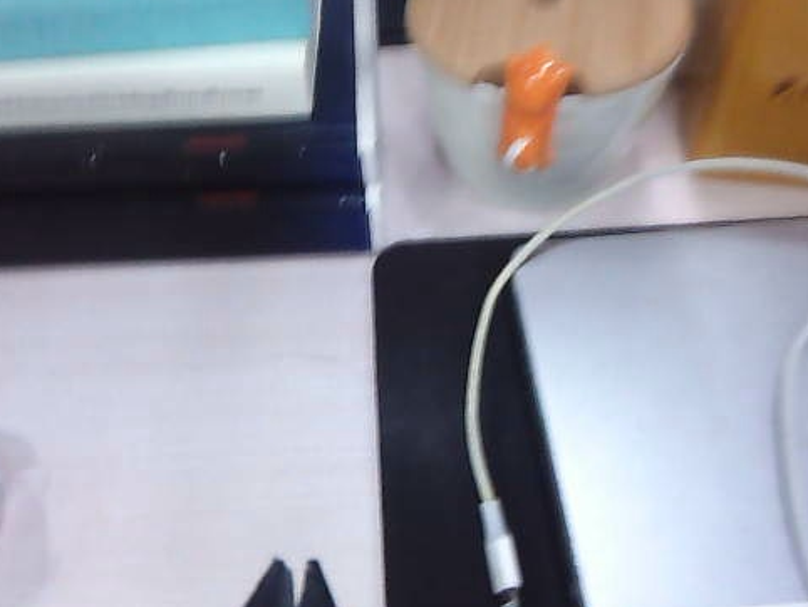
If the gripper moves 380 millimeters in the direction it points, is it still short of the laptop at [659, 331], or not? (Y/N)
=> N
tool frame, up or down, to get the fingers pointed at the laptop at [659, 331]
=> Down
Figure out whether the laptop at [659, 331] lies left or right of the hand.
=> Right
